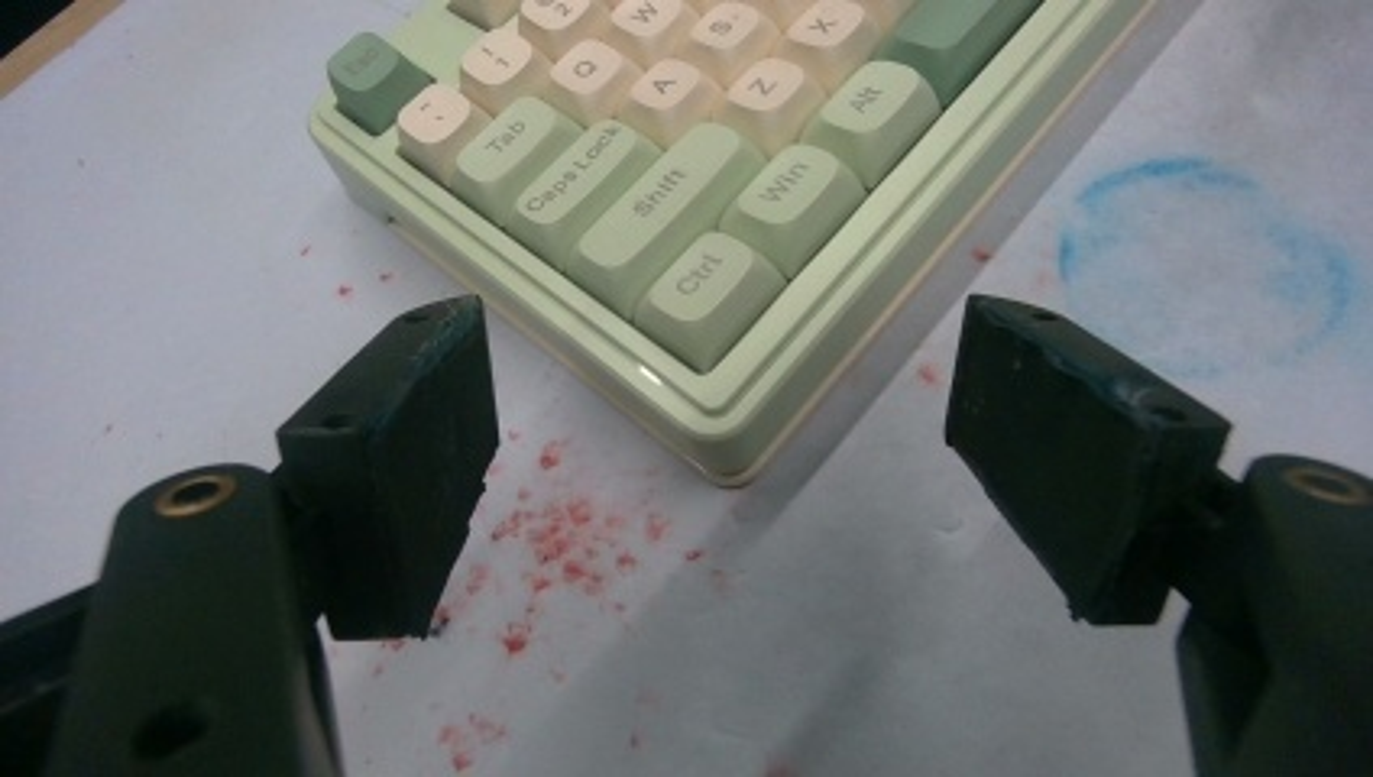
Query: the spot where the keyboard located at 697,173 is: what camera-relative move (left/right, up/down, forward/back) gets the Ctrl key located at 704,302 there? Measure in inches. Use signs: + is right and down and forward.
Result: (0, -1, 0)
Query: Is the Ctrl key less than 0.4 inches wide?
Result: No.
